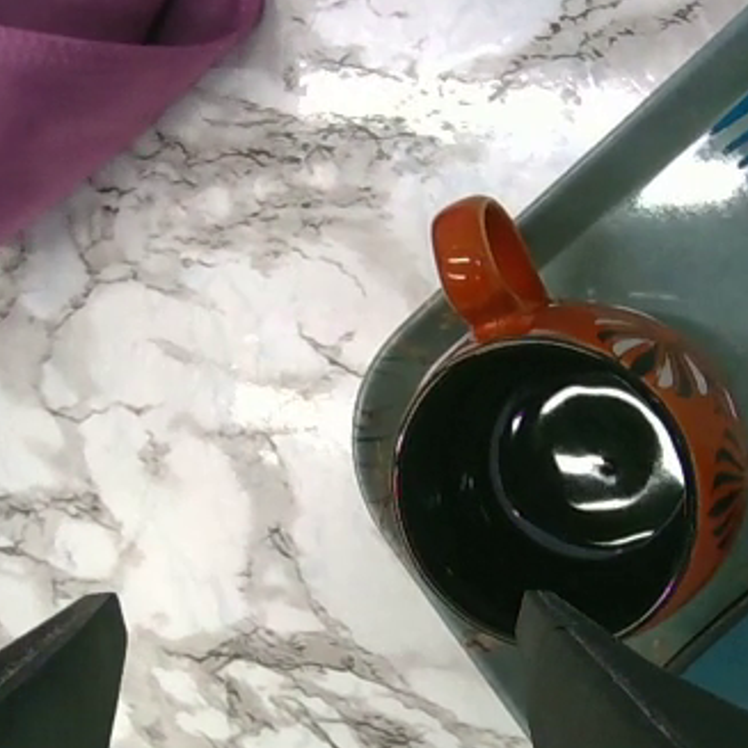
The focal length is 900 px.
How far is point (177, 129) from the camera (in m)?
0.296
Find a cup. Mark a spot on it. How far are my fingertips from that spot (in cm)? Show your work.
Where the fingertips would meet: pixel (317, 613), depth ≈ 14.9 cm
Cup: pixel (573, 449), depth ≈ 23.8 cm
Ahead = object depth - fingertip depth = 23.8 - 14.9 = 8.9 cm
Right of the fingertips ≈ 6.4 cm
Down from the fingertips ≈ -3.1 cm
Distance = √(ahead² + right² + down²) = √(8.9² + 6.4² + (-3.1)²) = 11.4 cm
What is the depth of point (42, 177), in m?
0.277
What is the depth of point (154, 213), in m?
0.309
